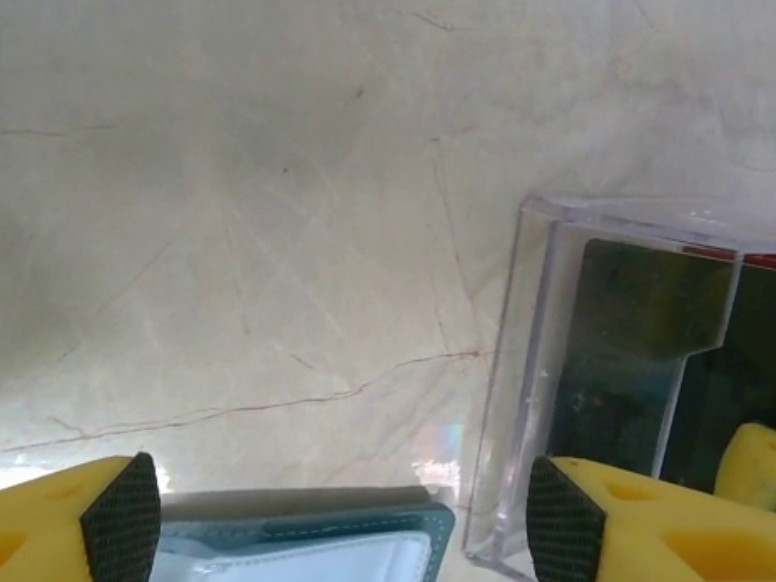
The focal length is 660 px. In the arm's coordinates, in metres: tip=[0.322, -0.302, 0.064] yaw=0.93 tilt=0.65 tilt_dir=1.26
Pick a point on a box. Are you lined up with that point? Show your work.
Box: at (616, 377)
Going straight down, the gripper lands at: (208, 380)
Gap right in the image ≈ 0.108 m
Gap up in the image ≈ -0.022 m
Image right, in the arm's axes = (cos(yaw), sin(yaw)) = (cos(0.93), sin(0.93)) = (0.598, 0.802)
Image up, in the arm's axes = (-sin(yaw), cos(yaw)) = (-0.802, 0.598)
Move = gap right × image right + gap up × image up = 0.108 × (0.598, 0.802) + (-0.022) × (-0.802, 0.598) = (0.082, 0.073) m
Goal = tip + move = (0.322, -0.302) + (0.082, 0.073) = (0.404, -0.229) m
Distance to move = √(0.082² + 0.073²) = 0.110 m
Lined up (within 0.02 m)? 0.110 ≥ 0.02, so no
